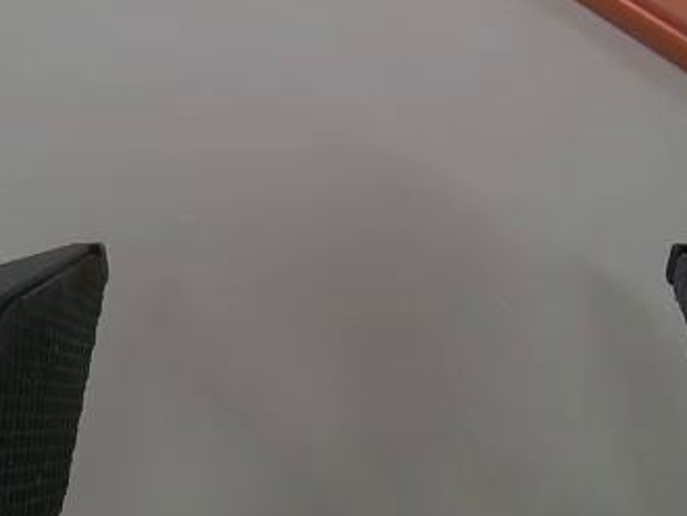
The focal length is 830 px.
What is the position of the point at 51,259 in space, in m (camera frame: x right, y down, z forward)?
(-0.033, 0.000, 0.091)

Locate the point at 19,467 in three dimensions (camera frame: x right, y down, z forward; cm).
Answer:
(-2.9, 1.9, 7.3)

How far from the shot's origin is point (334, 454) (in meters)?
0.12

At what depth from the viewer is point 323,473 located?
11.4 centimetres

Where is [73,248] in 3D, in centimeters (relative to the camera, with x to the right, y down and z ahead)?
(-3.2, -0.1, 9.6)

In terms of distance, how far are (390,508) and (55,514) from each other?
4.6cm

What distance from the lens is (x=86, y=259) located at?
9.5cm

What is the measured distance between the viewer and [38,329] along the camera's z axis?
7.9cm

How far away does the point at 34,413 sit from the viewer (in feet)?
0.25

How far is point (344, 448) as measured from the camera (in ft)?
0.38

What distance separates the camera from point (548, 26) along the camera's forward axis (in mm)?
176

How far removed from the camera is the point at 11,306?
0.240 ft

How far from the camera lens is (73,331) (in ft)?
0.30
